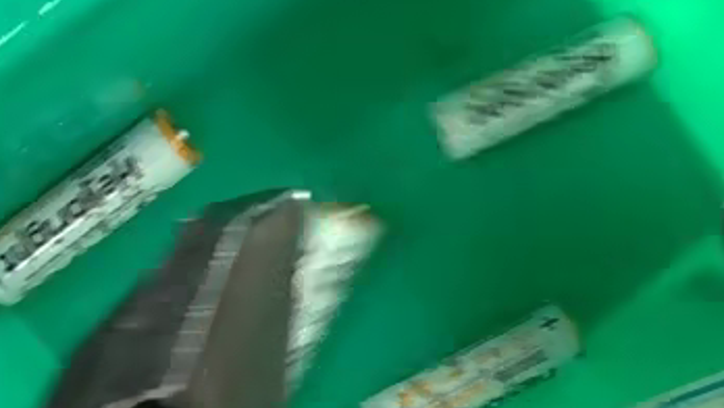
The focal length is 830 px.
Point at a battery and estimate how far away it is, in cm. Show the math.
Position in the image: (148, 159)
Edge pixels: (60, 183), (101, 238)
Apparent size = √((101 - 60)² + (238 - 183)²) = 69 px
True size ≈ 1.4 cm
Distance = focal length × true size / apparent size = 830 × 1.4 / 69 = 16.8 cm
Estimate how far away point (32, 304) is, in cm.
18.1
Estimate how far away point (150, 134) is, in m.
0.171
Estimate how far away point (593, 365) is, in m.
0.192
